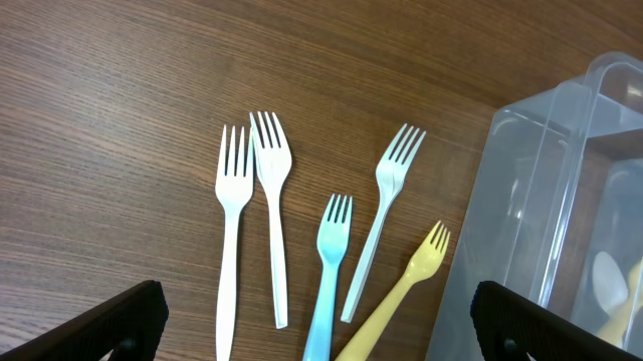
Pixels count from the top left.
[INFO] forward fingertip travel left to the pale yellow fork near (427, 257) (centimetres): 14.6
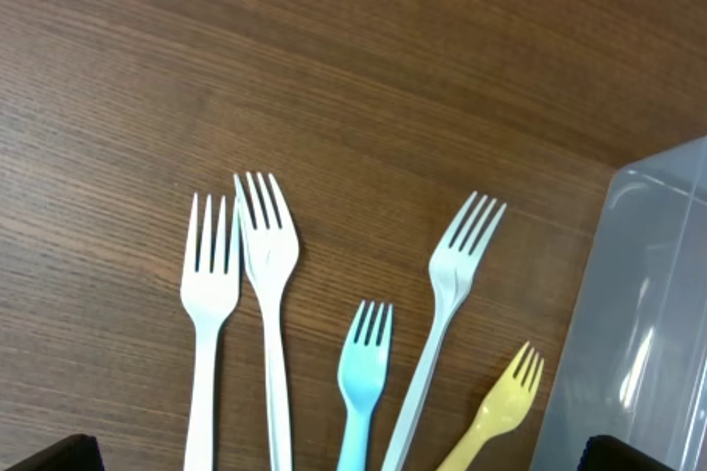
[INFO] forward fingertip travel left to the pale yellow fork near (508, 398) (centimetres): 14.6
